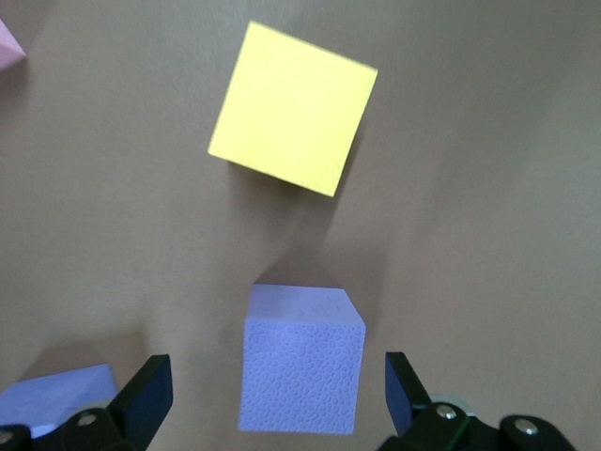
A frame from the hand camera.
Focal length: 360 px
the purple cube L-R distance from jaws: right: 1.0 cm
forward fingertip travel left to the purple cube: 0.8 cm
